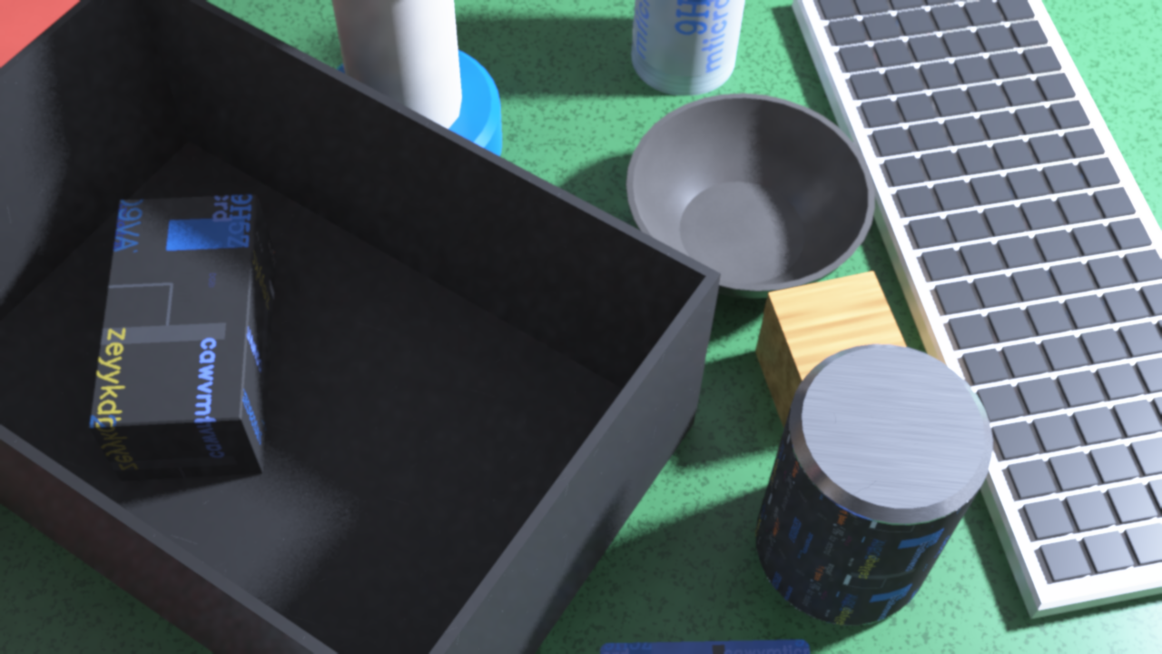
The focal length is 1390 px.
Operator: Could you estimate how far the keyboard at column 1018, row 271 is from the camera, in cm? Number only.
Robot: 65.5
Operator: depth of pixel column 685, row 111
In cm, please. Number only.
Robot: 67.6
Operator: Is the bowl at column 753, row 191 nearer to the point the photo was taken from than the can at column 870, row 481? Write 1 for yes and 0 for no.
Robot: 0
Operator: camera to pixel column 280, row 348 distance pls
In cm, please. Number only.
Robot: 64.2
